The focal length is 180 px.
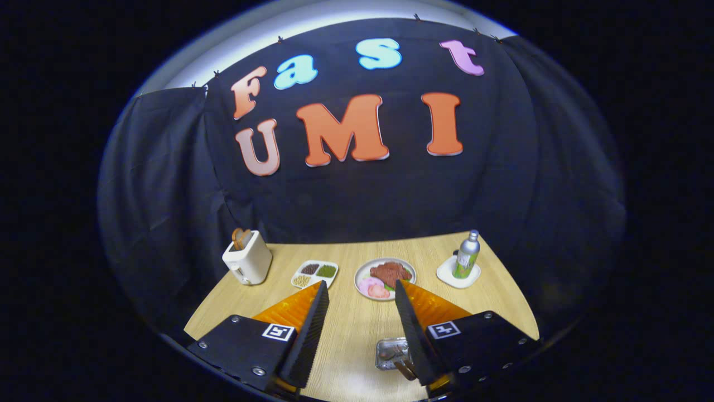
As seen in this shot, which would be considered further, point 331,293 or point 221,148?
point 221,148

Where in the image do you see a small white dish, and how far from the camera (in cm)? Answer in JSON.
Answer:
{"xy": [449, 276], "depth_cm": 53.1}

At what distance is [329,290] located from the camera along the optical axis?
22.32 inches

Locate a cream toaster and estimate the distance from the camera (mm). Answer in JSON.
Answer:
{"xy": [248, 259], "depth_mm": 559}

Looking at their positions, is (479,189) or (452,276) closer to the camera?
(452,276)

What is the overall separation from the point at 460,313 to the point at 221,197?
4.222 feet

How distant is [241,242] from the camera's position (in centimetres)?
58.2

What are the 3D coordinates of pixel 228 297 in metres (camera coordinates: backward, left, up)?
(-0.507, 0.546, -0.418)

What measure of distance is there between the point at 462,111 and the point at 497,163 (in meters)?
0.291

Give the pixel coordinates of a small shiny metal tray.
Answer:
(386, 353)

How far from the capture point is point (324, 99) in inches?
23.76

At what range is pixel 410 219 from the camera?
0.813m

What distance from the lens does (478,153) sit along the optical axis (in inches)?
23.80

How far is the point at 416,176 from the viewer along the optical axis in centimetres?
70.8

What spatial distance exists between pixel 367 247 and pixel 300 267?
31.2 centimetres

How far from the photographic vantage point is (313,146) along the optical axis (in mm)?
718

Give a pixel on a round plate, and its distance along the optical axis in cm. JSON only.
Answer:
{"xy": [360, 274], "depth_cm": 61.1}

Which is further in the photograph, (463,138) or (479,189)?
(479,189)

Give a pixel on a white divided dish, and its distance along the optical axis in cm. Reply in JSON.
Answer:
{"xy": [315, 273], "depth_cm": 64.7}

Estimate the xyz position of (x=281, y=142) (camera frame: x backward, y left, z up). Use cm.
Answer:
(-73.3, 36.6, 34.5)

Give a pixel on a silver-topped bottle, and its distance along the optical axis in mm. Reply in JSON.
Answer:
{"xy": [467, 255], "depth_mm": 462}

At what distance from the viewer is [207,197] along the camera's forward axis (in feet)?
2.758

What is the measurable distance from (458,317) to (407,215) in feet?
2.451
